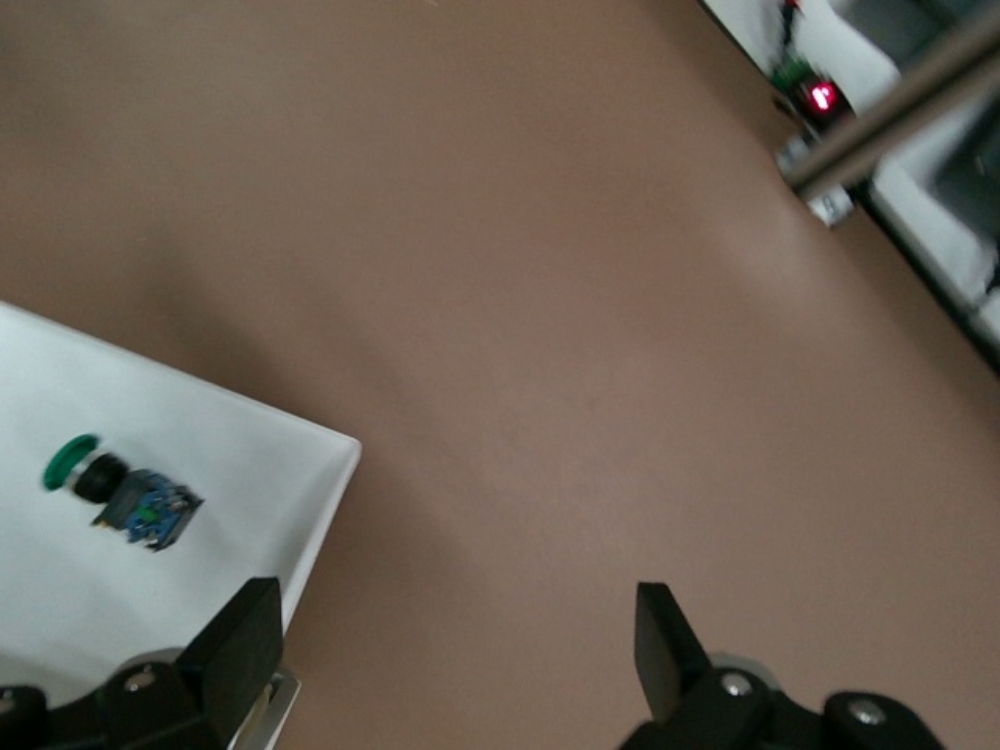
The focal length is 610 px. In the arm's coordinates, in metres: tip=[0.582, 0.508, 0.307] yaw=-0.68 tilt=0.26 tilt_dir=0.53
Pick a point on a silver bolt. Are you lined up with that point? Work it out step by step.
Silver bolt: pixel (863, 710)
Going straight down, the gripper lands at: (450, 506)
Error right in the image ≈ 0.061 m
Error up in the image ≈ -0.004 m
Image right, in the arm's axes = (cos(yaw), sin(yaw)) = (cos(-0.68), sin(-0.68)) = (0.778, -0.629)
Image up, in the arm's axes = (-sin(yaw), cos(yaw)) = (0.629, 0.778)
Move = error right × image right + error up × image up = 0.061 × (0.778, -0.629) + (-0.004) × (0.629, 0.778) = (0.045, -0.041) m
Goal = tip + move = (0.582, 0.508) + (0.045, -0.041) = (0.627, 0.467) m
Distance to move = √(0.045² + (-0.041)²) = 0.061 m
Lined up (within 0.02 m)? 0.061 ≥ 0.02, so no
